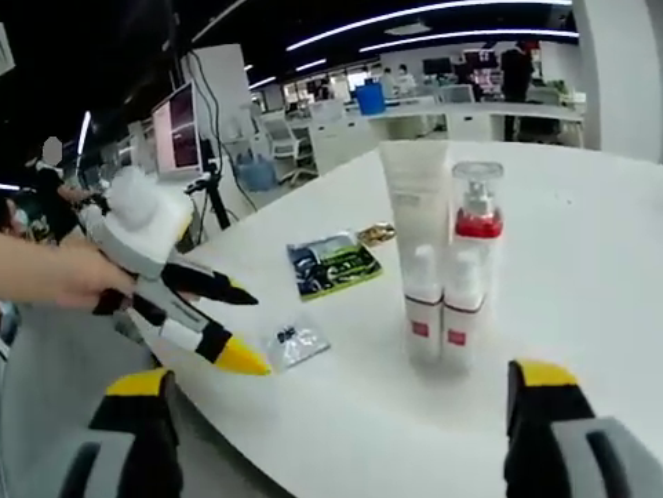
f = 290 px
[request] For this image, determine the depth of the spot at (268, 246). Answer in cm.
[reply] ~53.7 centimetres.
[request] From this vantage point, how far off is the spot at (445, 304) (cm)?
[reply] ~19.3 centimetres.
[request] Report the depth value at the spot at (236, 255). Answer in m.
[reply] ~0.532 metres.
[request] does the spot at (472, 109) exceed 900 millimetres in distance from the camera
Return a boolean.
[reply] True
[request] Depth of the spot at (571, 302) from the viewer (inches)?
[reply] ~9.4 inches.
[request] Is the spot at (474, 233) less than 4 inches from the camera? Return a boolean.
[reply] False
